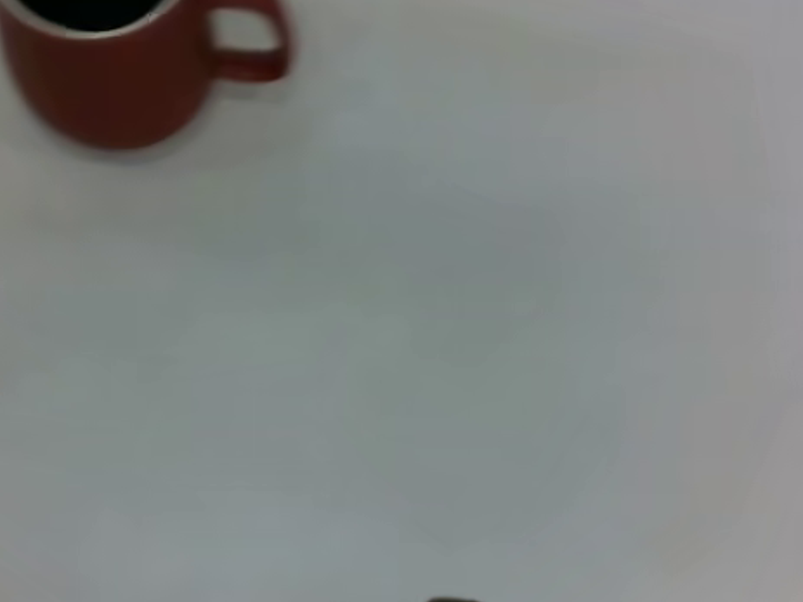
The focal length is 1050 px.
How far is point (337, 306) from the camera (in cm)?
47.5
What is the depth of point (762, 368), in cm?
48.0
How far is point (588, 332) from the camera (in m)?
0.479
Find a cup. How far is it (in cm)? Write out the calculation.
Location: (120, 87)
Edge pixels: (4, 53), (292, 53)
Size in pixels = 292 - 4 = 288 px
Physical size ≈ 13.0 cm
Depth = focal length × physical size / size in pixels = 1050 × 13.0 / 288 = 47.4 cm
